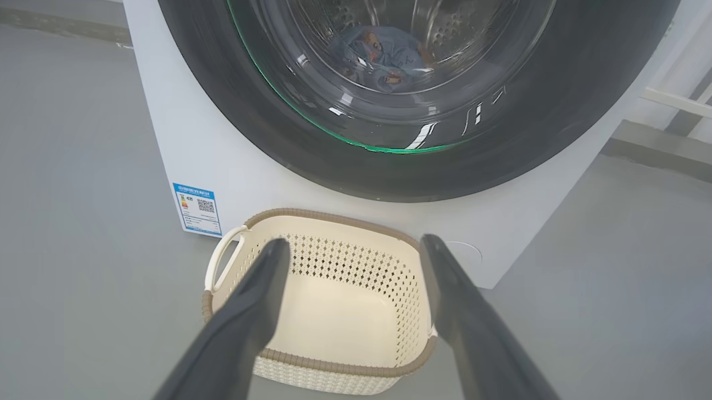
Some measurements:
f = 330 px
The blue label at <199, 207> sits 54 cm from the camera.
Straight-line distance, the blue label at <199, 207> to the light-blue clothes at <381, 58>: 37 cm.
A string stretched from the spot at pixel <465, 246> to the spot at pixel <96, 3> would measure 144 cm.
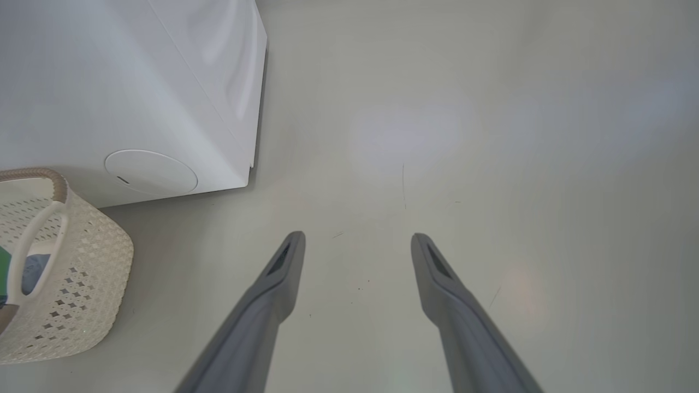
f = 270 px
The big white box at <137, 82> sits 23 cm from the camera.
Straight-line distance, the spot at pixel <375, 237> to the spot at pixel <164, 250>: 30 cm.
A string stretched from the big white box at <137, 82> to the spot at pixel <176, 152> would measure 10 cm.
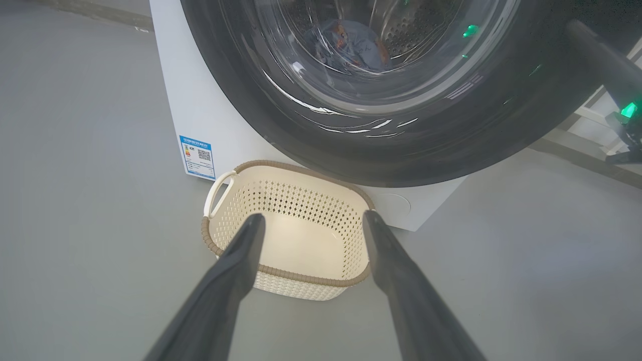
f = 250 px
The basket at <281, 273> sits 33 cm from the camera.
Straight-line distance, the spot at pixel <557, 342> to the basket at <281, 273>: 64 cm.
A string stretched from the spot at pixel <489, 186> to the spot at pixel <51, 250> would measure 115 cm.
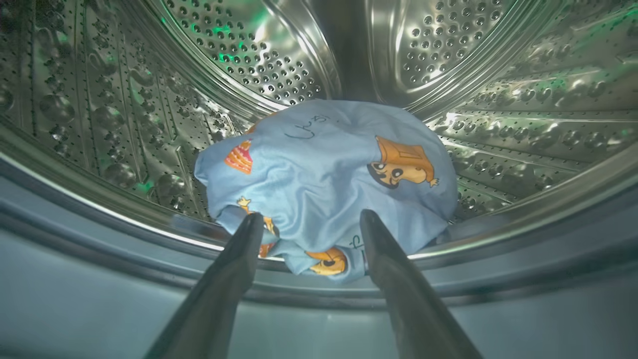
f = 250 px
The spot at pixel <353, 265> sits 14 cm from the camera.
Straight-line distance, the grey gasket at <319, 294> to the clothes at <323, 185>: 7 cm.
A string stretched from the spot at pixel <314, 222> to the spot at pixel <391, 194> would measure 5 cm.
